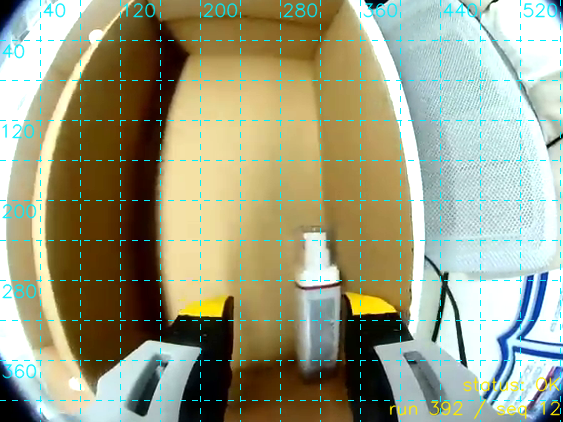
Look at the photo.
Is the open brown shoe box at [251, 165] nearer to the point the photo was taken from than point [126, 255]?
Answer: no
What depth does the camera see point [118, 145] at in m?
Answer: 0.097 meters
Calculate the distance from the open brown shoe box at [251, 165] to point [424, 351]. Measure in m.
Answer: 0.150 meters
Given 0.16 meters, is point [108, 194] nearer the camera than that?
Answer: yes
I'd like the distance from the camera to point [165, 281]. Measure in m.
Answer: 0.128 meters
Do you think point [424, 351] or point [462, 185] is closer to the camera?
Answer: point [424, 351]
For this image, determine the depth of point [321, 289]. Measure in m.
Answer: 0.123 meters
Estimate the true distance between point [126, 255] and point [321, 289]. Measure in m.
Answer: 0.129 meters
